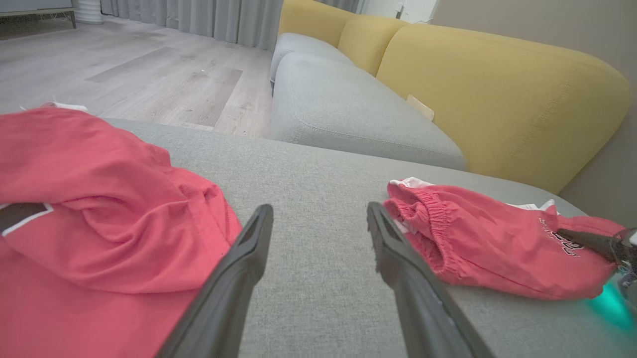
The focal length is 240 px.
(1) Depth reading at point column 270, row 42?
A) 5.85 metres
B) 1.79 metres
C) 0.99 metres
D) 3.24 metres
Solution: D) 3.24 metres
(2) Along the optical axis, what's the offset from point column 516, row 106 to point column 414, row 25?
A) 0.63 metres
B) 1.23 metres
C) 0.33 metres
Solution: A) 0.63 metres
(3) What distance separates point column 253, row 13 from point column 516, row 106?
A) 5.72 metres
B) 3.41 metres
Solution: B) 3.41 metres
